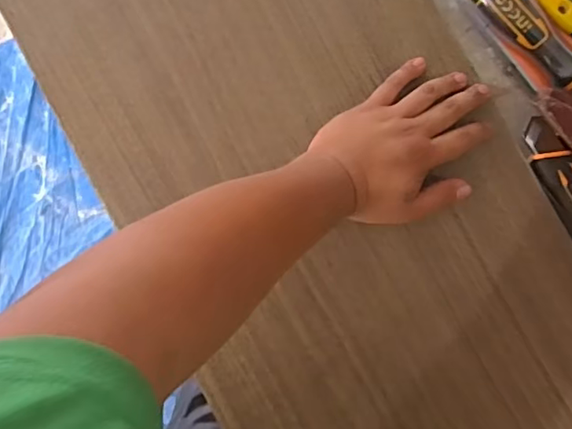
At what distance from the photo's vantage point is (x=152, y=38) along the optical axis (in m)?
0.496

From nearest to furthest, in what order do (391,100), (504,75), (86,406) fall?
(86,406)
(391,100)
(504,75)

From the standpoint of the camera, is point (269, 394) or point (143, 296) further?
point (269, 394)

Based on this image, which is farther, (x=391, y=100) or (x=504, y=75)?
(x=504, y=75)

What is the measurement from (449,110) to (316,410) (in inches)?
10.99

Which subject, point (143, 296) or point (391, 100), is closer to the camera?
point (143, 296)

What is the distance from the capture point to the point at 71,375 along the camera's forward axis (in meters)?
0.200

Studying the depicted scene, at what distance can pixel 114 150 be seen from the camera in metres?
0.500

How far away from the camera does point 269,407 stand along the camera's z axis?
49.5cm

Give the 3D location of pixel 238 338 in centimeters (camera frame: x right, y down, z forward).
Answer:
(-3.7, 10.3, 49.7)

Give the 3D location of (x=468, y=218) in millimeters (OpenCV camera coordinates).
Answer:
(165, 3, 484)

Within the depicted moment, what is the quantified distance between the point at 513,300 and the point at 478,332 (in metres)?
0.042

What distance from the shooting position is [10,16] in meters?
0.501

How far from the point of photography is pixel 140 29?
496mm

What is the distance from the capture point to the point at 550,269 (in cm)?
47.8

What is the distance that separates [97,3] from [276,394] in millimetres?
372

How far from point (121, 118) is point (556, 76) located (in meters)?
0.390

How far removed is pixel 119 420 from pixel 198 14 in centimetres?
38.4

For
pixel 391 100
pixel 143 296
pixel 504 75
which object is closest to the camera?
pixel 143 296

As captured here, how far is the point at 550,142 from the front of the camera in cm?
48.1

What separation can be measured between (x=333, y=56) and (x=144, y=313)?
1.064 ft

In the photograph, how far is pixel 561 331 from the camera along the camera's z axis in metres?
0.480

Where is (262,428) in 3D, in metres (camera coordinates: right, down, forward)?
(-0.016, 0.177, 0.495)
